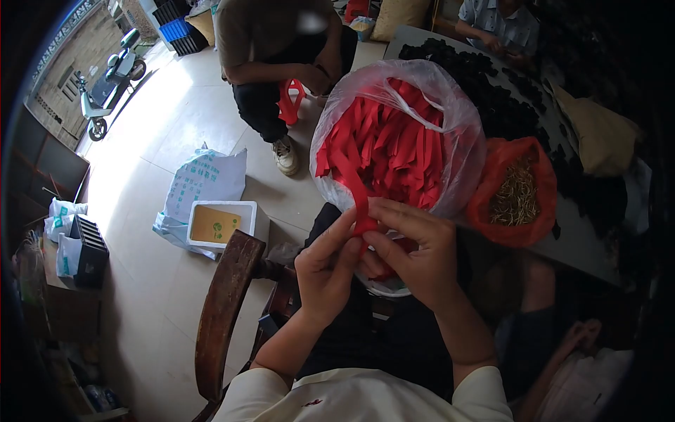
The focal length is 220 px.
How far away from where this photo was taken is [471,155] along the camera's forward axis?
304 mm

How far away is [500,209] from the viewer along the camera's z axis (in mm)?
329

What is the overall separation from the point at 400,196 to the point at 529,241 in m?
0.271

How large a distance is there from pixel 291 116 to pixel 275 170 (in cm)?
31.9

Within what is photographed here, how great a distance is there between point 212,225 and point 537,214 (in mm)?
1048

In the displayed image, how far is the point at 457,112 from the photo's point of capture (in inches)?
9.06

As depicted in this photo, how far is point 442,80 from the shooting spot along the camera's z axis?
0.891ft

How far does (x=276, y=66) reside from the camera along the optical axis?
0.555 metres

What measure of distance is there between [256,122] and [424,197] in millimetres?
684

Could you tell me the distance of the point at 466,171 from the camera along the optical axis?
12.12 inches

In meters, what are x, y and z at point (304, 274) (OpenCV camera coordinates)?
(-0.031, 0.059, 0.197)

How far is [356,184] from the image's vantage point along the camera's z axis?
0.190 meters

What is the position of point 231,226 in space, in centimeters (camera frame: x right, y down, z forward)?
(-46.1, 6.5, 85.8)

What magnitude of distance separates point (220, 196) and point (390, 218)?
101.5cm

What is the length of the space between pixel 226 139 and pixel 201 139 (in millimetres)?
237

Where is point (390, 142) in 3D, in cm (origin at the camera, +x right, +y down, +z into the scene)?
(8.9, -11.6, 34.4)

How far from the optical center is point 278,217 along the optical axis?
1006 mm

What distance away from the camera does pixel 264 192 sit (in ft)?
3.393
